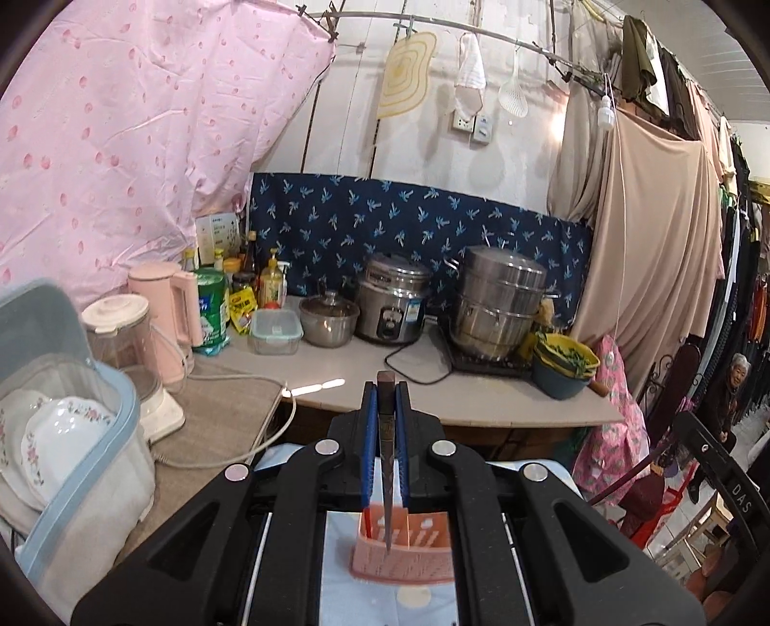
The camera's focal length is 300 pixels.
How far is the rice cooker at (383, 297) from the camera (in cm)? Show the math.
Real size ≈ 21.6 cm
Opposite edges: (357, 293), (425, 304)
Apparent size = √((425 - 357)² + (304 - 293)²) = 69 px
Distance from the camera = focal length × real size / apparent size = 300 × 21.6 / 69 = 93.9 cm
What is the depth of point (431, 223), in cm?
107.4
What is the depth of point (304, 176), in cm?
101.4
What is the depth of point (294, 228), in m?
1.104
